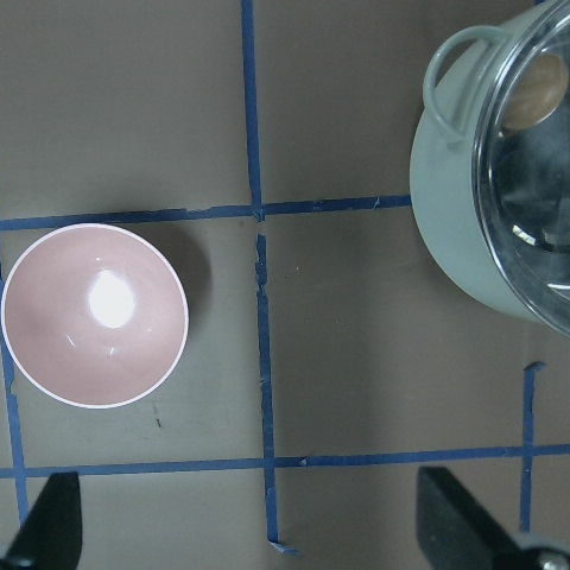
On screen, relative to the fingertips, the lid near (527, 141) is higher.
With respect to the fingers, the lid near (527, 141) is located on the right.
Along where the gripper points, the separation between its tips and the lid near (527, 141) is 0.278 m.
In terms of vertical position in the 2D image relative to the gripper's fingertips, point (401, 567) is further down.
